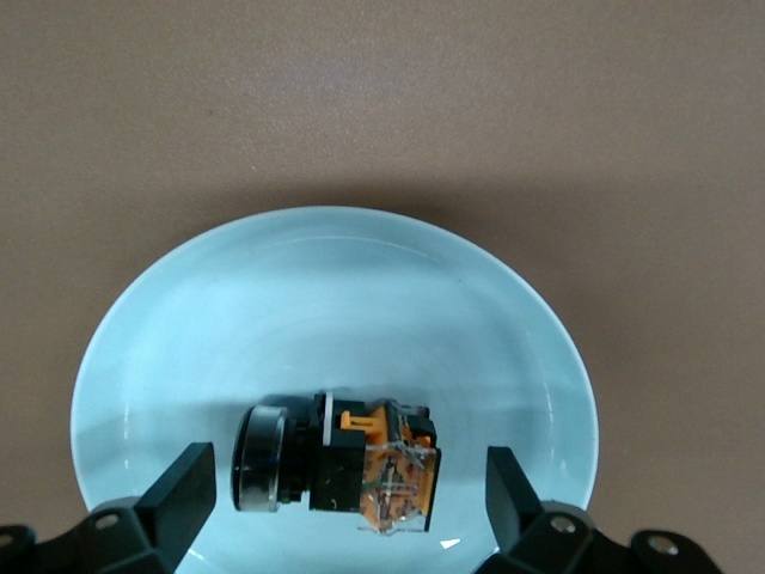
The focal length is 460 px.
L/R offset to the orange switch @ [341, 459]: left 0.4 centimetres
